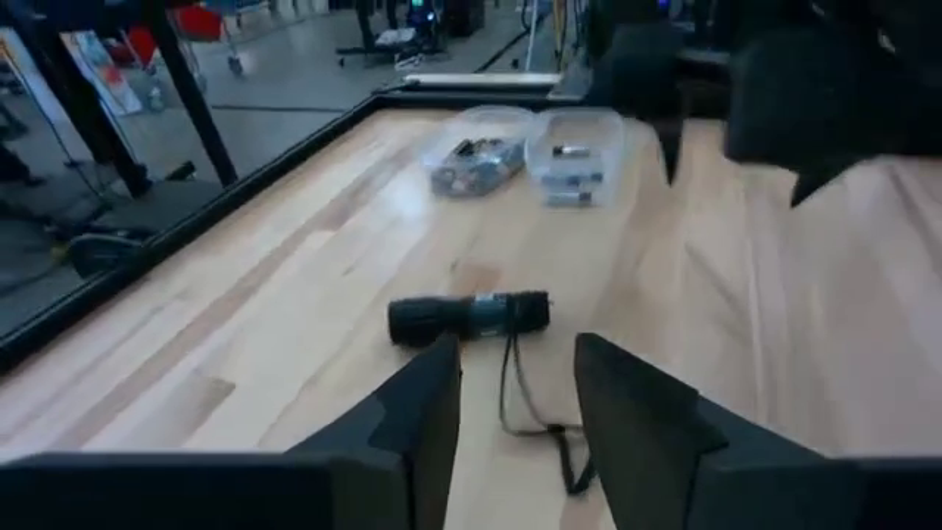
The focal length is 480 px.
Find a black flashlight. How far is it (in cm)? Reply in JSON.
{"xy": [502, 314], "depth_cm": 32.8}
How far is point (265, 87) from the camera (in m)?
3.535
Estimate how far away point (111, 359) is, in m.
0.363
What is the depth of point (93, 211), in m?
2.058
